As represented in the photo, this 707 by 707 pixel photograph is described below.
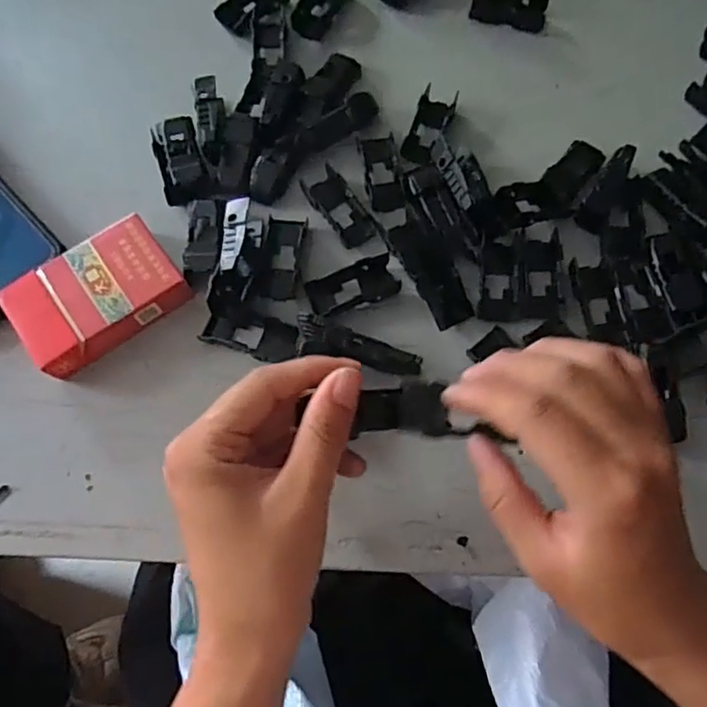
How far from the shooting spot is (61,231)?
0.37 meters

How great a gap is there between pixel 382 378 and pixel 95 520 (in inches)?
6.55

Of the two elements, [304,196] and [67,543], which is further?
[304,196]

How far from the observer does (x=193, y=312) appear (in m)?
0.35

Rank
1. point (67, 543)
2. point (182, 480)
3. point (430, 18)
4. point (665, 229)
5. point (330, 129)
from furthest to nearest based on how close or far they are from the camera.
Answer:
point (430, 18), point (330, 129), point (665, 229), point (67, 543), point (182, 480)

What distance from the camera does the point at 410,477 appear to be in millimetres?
321

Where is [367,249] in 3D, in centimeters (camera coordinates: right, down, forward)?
(0.9, -6.3, 36.7)

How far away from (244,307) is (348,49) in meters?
0.21

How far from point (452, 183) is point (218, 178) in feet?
0.47

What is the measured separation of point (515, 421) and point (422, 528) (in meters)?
0.12

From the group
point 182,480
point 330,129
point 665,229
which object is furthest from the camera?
point 330,129

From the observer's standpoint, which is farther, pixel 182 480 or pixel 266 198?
pixel 266 198

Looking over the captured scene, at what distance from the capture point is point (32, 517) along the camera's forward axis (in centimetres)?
31.9

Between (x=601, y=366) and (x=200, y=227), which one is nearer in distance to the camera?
(x=601, y=366)

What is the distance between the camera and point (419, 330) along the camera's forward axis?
13.70 inches

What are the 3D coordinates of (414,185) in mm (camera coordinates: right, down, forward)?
(37, -103, 369)

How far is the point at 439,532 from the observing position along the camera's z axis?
12.30 inches

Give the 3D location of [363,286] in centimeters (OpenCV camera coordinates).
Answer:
(0.6, -4.0, 36.0)

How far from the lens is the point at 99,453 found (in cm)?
33.2

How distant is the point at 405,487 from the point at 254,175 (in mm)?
209

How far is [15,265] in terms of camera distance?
1.189ft

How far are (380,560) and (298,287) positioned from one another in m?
0.16

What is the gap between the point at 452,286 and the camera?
13.69 inches
